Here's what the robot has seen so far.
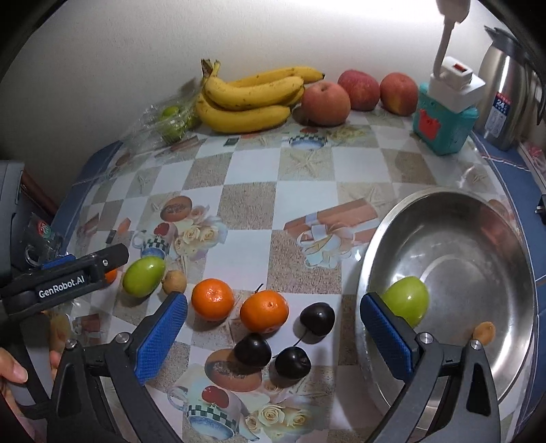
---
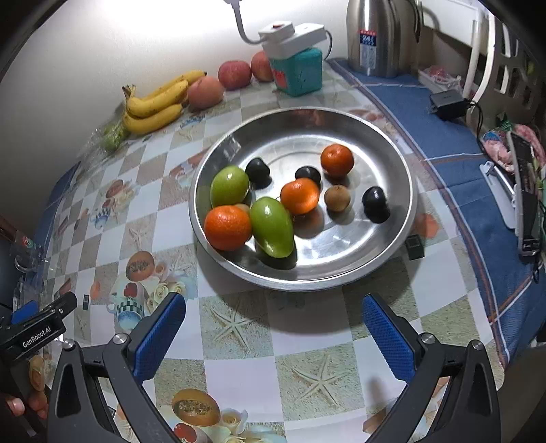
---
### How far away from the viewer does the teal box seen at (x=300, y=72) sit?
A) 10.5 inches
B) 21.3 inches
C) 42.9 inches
A

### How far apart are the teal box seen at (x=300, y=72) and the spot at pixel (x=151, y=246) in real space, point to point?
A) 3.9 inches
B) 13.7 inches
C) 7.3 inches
B

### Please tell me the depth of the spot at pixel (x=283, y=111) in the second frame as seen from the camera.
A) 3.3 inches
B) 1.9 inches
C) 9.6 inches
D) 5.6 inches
C

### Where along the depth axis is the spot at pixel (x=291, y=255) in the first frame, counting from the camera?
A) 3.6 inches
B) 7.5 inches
B

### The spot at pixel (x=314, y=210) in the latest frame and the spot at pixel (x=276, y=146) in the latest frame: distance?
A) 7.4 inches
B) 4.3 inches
B

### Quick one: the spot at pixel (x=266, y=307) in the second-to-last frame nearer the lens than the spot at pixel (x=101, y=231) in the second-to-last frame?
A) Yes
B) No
A

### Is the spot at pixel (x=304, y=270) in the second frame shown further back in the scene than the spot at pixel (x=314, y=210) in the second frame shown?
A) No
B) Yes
A

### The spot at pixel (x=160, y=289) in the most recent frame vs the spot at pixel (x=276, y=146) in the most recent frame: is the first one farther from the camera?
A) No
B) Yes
A

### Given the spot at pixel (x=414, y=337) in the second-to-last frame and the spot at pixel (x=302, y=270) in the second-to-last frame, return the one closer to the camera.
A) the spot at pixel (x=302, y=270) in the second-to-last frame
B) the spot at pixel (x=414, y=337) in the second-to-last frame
B

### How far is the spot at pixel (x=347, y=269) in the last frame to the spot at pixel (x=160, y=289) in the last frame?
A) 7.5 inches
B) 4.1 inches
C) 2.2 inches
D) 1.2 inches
A

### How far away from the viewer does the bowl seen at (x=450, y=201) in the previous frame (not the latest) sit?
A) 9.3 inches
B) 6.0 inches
B

